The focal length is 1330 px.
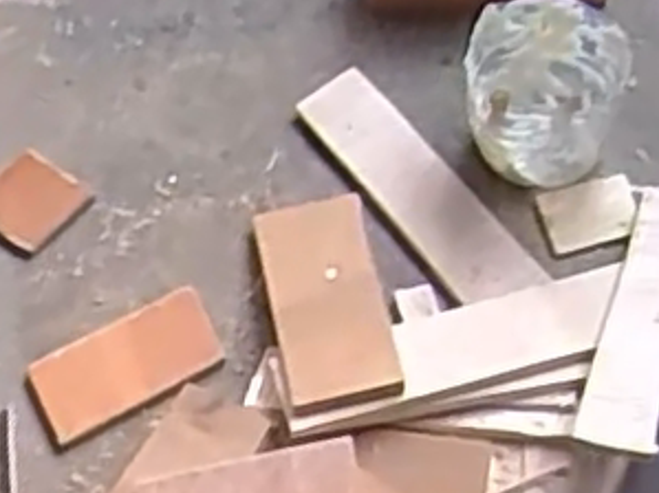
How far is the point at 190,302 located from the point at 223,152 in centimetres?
8.0

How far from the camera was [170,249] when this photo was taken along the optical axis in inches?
22.45

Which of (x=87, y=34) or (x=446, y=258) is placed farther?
(x=87, y=34)

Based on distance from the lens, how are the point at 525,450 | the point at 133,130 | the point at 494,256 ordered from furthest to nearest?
1. the point at 133,130
2. the point at 494,256
3. the point at 525,450

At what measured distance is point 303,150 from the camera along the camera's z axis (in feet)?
1.941

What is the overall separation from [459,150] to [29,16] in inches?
8.69

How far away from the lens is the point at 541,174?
0.556 metres

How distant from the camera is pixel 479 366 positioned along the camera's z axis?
0.502 metres

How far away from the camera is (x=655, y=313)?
0.500 metres

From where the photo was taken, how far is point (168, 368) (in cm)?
53.4

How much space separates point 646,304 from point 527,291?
0.049m

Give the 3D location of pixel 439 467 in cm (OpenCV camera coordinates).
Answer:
(4.1, 8.2, 49.4)

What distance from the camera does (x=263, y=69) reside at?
0.611 metres

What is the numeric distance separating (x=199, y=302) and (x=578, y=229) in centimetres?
16.0

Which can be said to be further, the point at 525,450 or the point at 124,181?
the point at 124,181

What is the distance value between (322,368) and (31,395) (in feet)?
0.405

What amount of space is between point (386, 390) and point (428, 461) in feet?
0.106

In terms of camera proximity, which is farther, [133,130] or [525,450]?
[133,130]

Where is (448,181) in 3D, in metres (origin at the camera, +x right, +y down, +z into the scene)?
(0.051, -0.028, 0.567)

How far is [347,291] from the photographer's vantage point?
0.530 m

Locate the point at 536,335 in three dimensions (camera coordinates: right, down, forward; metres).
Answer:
(0.079, 0.034, 0.507)

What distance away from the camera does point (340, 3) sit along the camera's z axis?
2.044 feet

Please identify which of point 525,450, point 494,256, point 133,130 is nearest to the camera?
point 525,450
